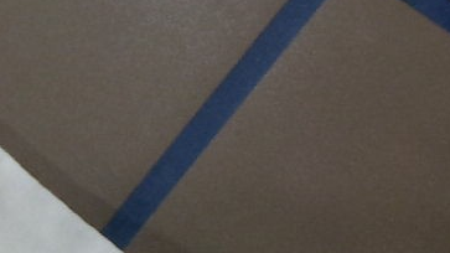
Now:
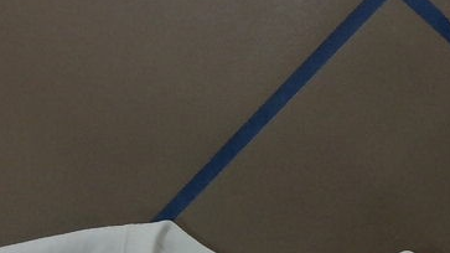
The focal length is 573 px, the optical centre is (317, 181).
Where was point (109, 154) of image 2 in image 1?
out of view
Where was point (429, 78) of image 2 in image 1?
[436, 112]
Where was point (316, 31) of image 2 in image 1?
[220, 49]
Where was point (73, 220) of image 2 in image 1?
out of view
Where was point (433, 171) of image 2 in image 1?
out of view
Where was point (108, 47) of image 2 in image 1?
out of view
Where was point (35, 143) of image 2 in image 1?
out of view
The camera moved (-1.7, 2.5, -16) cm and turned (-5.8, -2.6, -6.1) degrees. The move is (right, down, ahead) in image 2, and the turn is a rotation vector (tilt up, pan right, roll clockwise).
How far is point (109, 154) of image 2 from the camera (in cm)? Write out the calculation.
In image 1: out of view, so can't triangulate
Estimated depth ≈ 36.0 cm
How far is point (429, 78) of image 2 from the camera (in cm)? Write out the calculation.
In image 1: (436, 112)
Lens distortion: small
Without the rotation = (436, 112) rotated by (5.8, 2.6, 6.1) degrees = (476, 66)
Disparity in x = 476 - 429 = 47 px
Pixels from centre = 476 - 317 = 159 px
Depth = (focal length * move right - pixels from centre * move ahead) / disparity = (573 * (-1.7) - 159 * (-16)) / 47 = (-974.1 - (-2544)) / 47 = 1569.9 / 47 = 33.4 cm
